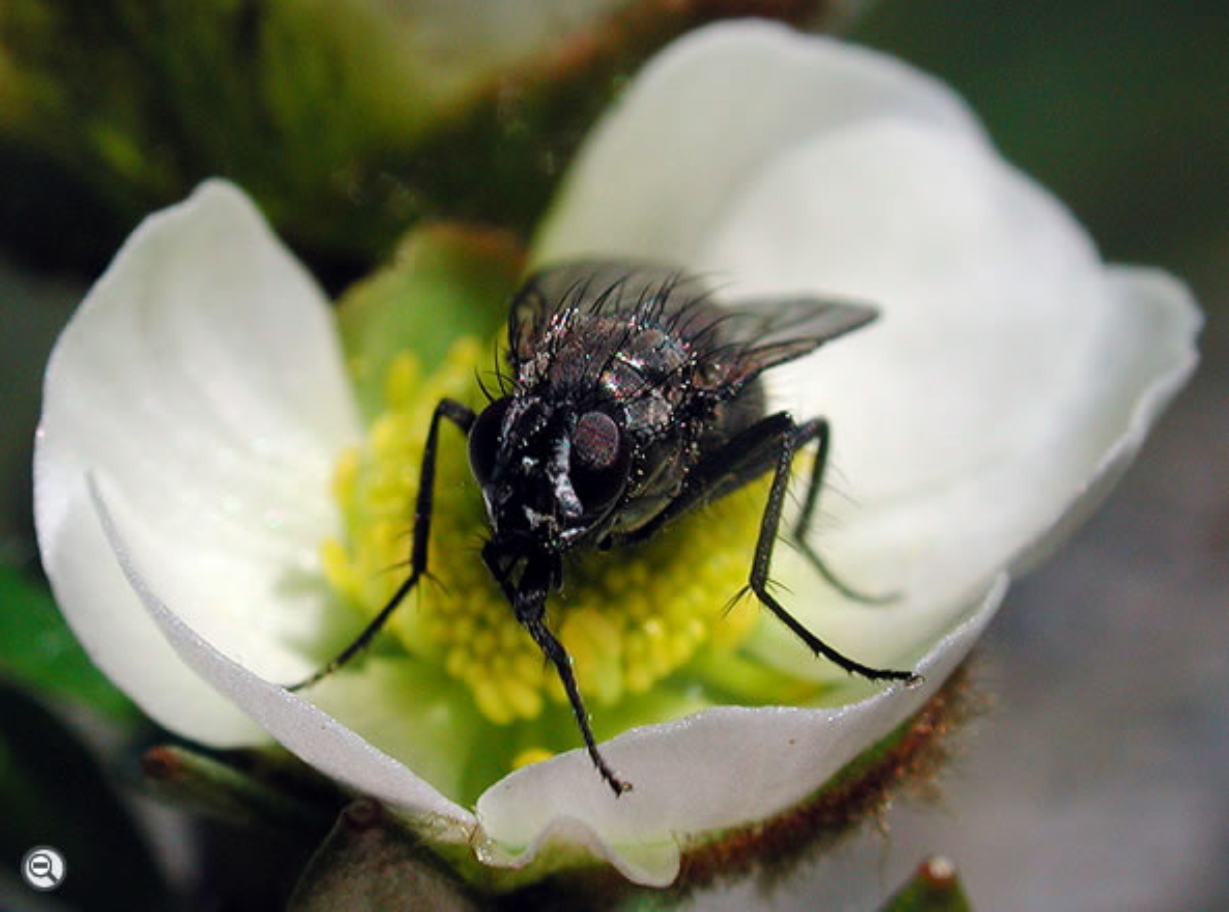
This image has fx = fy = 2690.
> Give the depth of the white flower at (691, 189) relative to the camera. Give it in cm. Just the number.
5.0
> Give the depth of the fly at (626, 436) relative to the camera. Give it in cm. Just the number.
4.0
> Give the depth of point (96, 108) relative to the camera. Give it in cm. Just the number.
4.5
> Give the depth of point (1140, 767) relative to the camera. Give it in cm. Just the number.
5.9
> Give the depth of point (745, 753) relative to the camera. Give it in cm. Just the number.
3.7
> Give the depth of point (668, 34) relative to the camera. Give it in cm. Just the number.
4.8
